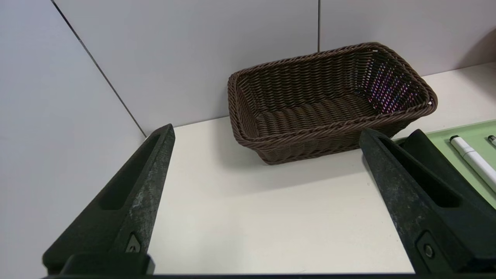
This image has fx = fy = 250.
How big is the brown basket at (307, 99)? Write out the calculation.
True span ≈ 29.7 cm
Opposite edges: (231, 122), (425, 82)
Span in the image = √((425 - 231)² + (122 - 82)²) = 198 px
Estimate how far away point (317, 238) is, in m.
0.346
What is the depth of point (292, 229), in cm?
36.1
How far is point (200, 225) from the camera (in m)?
0.394
